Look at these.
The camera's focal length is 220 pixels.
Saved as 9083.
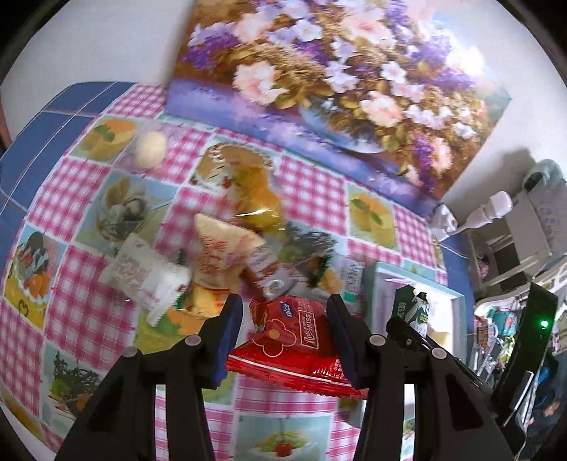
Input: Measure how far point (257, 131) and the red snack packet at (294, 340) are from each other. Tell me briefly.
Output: roughly 0.340 m
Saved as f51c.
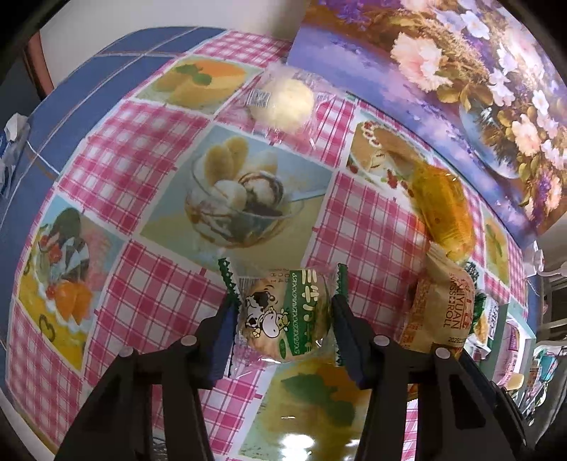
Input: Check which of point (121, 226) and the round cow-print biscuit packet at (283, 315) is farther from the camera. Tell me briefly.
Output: Point (121, 226), it's more distant.
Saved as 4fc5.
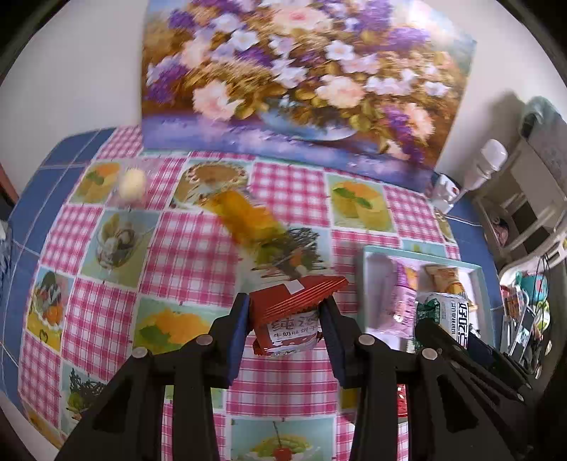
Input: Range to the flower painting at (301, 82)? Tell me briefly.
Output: Roughly 0.271 m.
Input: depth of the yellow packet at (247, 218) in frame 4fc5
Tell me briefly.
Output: The yellow packet at (247, 218) in frame 4fc5 sits about 0.253 m away.
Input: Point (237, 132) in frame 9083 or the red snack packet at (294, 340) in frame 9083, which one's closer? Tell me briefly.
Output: The closer one is the red snack packet at (294, 340) in frame 9083.
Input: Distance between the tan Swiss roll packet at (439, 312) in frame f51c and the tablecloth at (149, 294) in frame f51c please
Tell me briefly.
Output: ~0.180 m
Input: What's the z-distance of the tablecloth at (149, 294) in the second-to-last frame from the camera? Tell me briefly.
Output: It's 0.121 m away.
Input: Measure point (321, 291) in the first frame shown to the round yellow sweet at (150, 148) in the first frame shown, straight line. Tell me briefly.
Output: About 0.282 m.
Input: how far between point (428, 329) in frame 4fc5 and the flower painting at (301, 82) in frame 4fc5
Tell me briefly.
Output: Looks like 0.357 m.
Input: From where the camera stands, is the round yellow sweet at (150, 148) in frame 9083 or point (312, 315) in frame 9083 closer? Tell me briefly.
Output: Point (312, 315) in frame 9083 is nearer.
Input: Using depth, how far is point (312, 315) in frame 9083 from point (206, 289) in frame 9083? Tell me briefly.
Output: Somewhere around 0.113 m.
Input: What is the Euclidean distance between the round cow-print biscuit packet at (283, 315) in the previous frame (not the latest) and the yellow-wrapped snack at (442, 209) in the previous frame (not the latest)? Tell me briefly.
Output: roughly 0.170 m
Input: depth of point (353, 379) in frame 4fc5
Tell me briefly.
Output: Estimated at 0.063 m.
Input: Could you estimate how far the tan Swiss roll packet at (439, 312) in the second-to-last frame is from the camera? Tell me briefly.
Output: 0.096 m, roughly.
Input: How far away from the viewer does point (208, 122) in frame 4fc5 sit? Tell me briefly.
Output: Around 0.317 m.
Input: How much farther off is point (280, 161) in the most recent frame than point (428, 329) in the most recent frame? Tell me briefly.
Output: By about 0.245 m.
